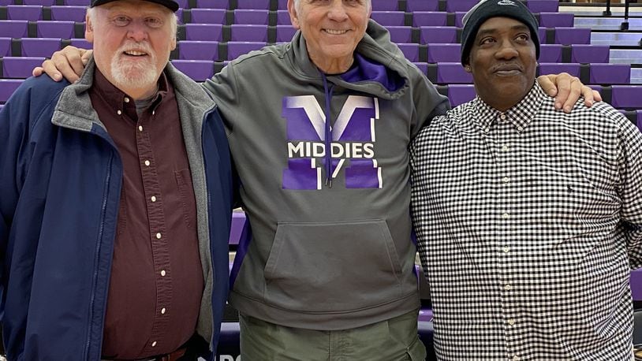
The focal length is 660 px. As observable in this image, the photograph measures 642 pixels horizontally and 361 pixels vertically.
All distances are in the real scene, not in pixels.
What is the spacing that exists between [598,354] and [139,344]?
99 cm

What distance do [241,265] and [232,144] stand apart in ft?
0.95

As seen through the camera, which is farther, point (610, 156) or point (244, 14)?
point (244, 14)

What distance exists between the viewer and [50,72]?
1.36 m

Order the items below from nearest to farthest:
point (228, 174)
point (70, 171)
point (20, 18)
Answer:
point (70, 171) → point (228, 174) → point (20, 18)

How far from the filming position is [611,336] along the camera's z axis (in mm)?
1487

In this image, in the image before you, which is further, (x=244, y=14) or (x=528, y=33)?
(x=244, y=14)

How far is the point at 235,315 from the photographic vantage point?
6.24 ft

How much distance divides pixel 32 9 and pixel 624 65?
5629 millimetres

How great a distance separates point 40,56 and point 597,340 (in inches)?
209

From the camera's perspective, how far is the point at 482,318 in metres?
1.48

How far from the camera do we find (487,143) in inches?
60.8

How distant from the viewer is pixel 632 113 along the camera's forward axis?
4.20 meters

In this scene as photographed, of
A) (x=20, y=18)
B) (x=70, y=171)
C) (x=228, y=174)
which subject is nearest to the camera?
(x=70, y=171)

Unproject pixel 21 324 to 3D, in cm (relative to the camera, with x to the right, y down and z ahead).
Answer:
(-58, 28, 129)

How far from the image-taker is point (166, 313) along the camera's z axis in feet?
4.42

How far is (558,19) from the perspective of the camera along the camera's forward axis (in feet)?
22.1

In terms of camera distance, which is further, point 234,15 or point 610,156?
point 234,15

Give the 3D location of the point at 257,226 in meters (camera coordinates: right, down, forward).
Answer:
(-0.15, 0.11, 1.54)

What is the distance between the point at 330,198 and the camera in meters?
1.51

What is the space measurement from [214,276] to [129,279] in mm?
190

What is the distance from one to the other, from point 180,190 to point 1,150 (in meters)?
0.35

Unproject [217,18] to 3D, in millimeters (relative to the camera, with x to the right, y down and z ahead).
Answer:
(-1049, -1640, 6688)
